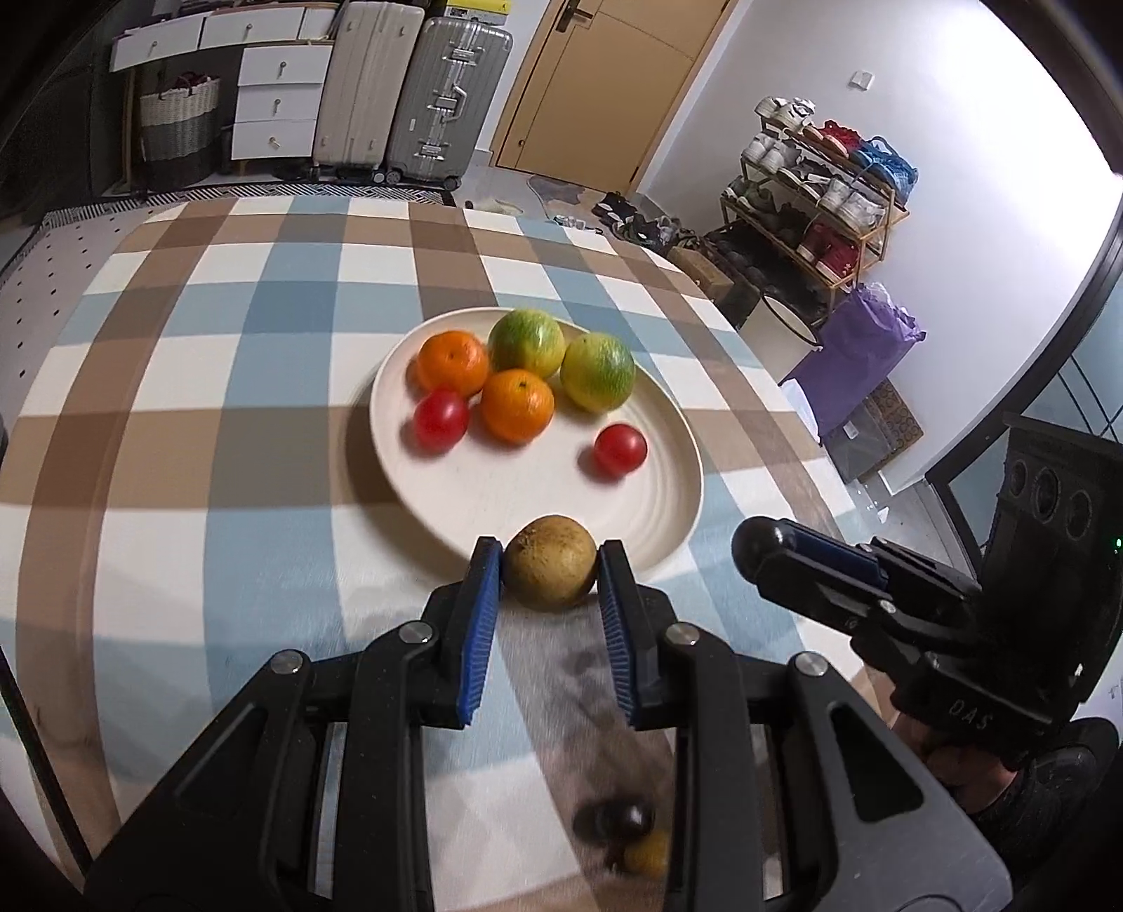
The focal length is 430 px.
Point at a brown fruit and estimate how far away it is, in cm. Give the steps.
Position in the image: (552, 562)
Edge pixels: (547, 611), (551, 515)
Size in pixels = sqrt((551 - 547)^2 + (611 - 515)^2) = 96 px
Real size: about 2.8 cm
Depth = focal length * real size / size in pixels = 430 * 2.8 / 96 = 12.5 cm
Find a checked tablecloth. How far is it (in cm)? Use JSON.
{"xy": [232, 506], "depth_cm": 16.6}
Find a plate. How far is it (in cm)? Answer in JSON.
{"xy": [674, 450], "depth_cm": 28.4}
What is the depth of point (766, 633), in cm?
23.4
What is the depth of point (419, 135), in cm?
133.0
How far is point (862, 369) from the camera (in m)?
1.144
